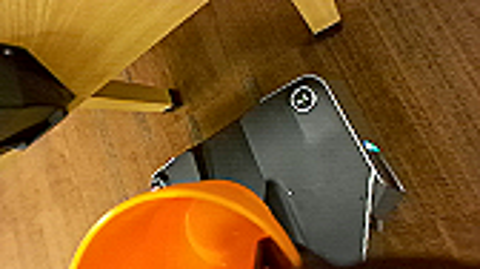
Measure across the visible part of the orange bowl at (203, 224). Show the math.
True size ≈ 8.9 cm
Edges: (95, 224), (278, 224)
Size in the image = 278 - 95 = 183 px
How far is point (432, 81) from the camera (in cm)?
67.1
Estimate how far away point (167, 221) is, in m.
0.155
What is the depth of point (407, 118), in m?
0.702
